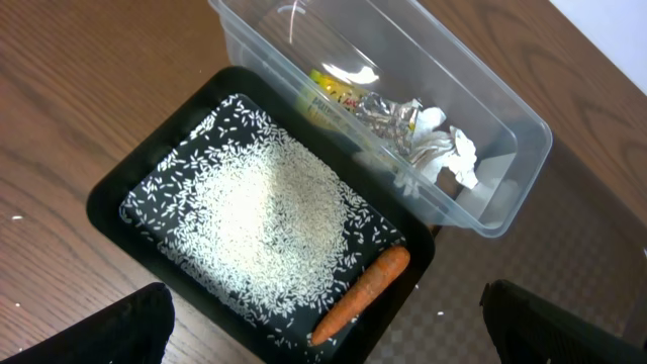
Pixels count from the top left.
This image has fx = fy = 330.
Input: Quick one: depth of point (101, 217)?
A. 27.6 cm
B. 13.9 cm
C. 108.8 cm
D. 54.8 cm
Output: A.
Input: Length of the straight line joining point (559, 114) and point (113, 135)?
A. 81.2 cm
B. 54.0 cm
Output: B.
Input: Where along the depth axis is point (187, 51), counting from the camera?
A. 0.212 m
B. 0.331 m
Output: B.
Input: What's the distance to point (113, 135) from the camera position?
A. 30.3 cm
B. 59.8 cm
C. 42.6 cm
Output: A.
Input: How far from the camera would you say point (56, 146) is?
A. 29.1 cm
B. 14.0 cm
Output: A.
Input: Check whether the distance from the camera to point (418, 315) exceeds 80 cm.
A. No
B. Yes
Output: A.
